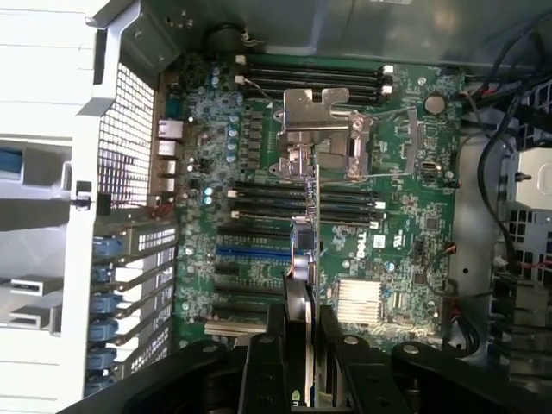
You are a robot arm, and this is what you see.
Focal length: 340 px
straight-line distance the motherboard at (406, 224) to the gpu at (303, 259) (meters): 0.23
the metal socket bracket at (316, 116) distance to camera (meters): 0.13
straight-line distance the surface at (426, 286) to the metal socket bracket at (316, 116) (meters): 0.28
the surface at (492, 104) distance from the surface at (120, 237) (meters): 0.37
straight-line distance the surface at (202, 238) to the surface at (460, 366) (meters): 0.30
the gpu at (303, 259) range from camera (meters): 0.15
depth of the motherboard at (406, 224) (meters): 0.35
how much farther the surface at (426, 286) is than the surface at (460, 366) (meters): 0.26
